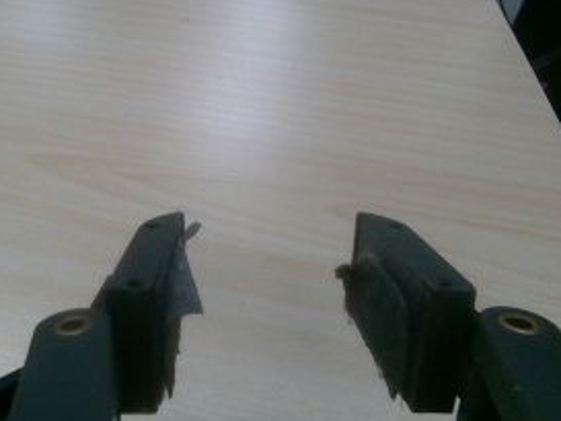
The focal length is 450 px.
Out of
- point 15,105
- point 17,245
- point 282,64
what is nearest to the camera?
point 17,245

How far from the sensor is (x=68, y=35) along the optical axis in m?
0.28

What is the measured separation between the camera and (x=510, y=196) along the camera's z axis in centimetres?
22.7

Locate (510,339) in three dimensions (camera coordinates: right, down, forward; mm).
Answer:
(33, 19, 68)

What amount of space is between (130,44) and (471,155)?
21.5cm

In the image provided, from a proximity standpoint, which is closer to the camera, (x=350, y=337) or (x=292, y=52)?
(x=350, y=337)

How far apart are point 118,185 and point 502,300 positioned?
167mm

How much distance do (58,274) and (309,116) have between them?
15.5 centimetres

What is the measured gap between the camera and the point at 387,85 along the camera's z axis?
28.3 centimetres

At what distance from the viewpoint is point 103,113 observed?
0.757 feet

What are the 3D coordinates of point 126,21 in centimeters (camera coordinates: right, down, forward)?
(-10.8, -13.2, 30.3)

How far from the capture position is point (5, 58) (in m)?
0.26

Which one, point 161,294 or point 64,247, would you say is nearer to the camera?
point 161,294

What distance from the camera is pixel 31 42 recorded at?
0.888 feet

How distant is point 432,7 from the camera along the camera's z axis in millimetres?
375

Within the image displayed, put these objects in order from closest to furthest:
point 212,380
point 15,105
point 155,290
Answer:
point 155,290, point 212,380, point 15,105

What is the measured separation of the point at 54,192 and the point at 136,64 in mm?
113

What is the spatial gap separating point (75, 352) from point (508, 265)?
184mm

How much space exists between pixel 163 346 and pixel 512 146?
239mm

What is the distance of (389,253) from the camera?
0.09 metres

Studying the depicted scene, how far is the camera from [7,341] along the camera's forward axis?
0.464 feet

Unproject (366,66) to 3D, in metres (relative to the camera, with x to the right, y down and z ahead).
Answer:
(0.054, -0.092, 0.297)
